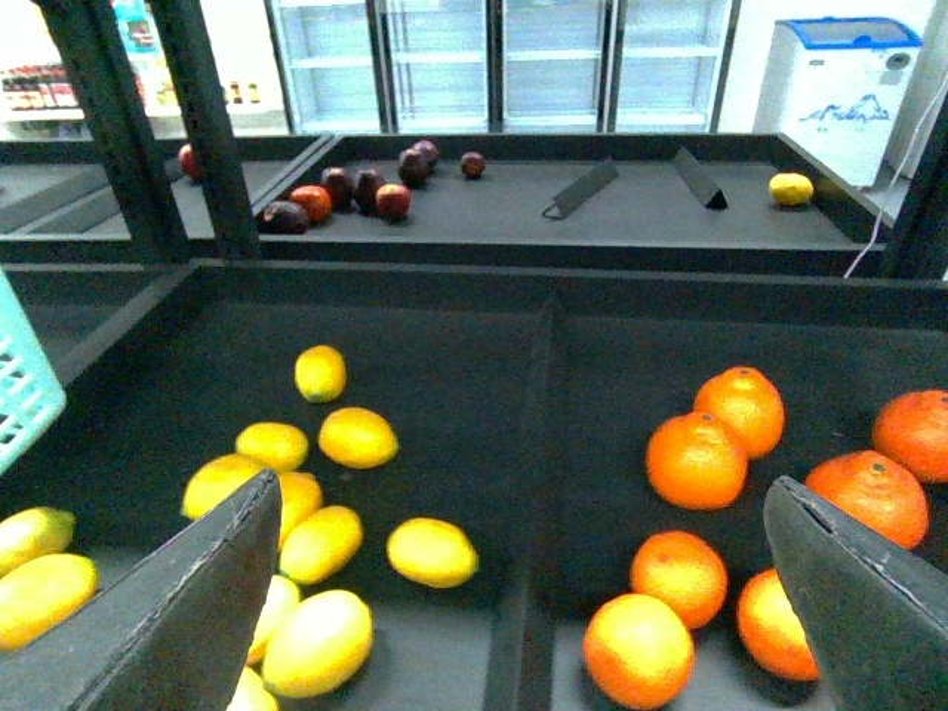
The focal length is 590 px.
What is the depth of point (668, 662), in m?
0.401
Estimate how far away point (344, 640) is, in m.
0.436
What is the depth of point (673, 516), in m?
0.583
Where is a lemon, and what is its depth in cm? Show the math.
Pixel: (431, 551)
Edge pixels: (388, 538), (478, 568)
Apparent size = √((478 - 388)² + (568 - 538)²) = 95 px
Real size ≈ 8.4 cm
Depth = focal length × real size / apparent size = 590 × 8.4 / 95 = 52.2 cm
